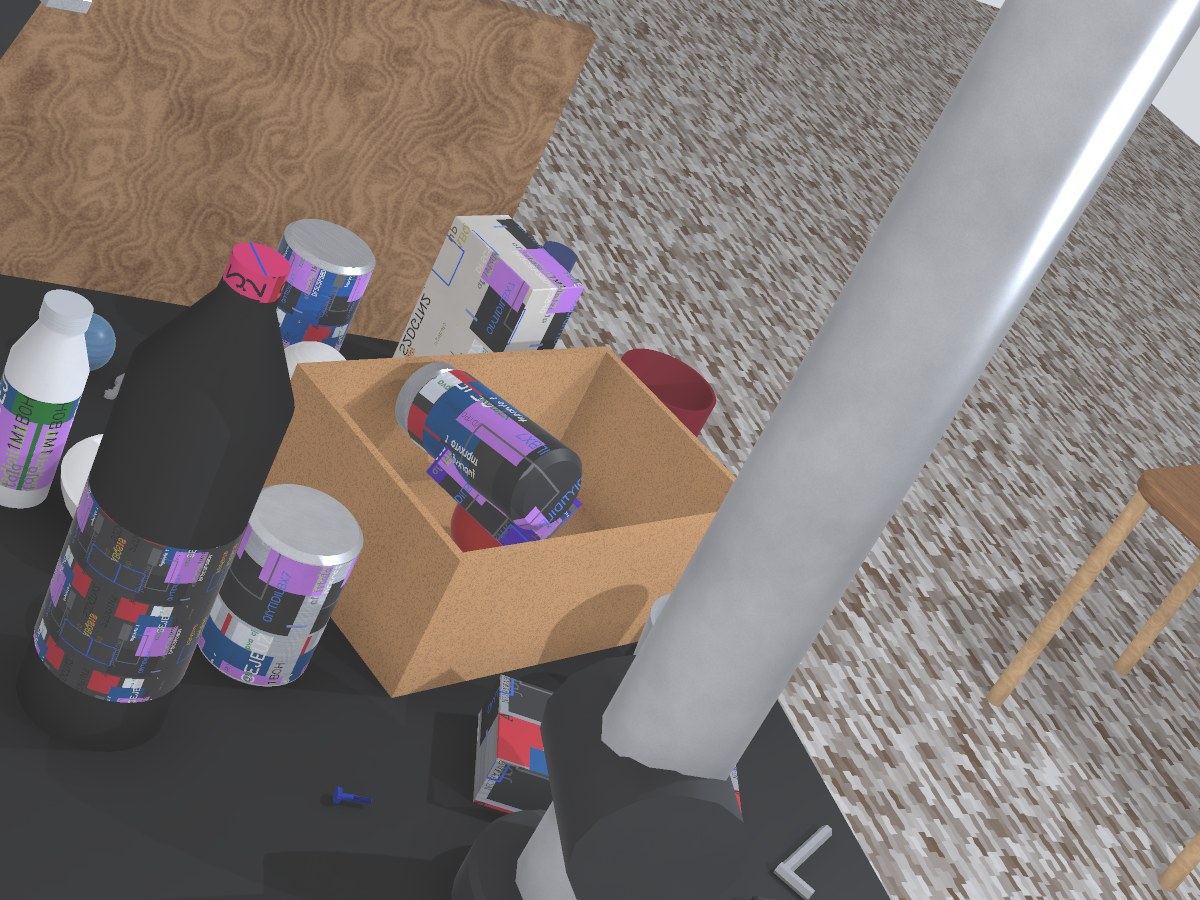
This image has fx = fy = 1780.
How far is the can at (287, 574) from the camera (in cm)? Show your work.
Physical size ≈ 12.6 cm
Edge pixels: (243, 681), (322, 492)
Apparent size = √((322 - 243)² + (681 - 492)²) = 205 px
Depth = focal length × physical size / apparent size = 1780 × 12.6 / 205 = 109.4 cm
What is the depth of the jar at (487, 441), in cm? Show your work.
Physical size ≈ 15.0 cm
Edge pixels: (408, 378), (569, 507)
Apparent size = √((569 - 408)² + (507 - 378)²) = 206 px
Depth = focal length × physical size / apparent size = 1780 × 15.0 / 206 = 129.6 cm
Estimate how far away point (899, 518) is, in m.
3.185
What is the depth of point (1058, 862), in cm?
254.8
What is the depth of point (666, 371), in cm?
146.7
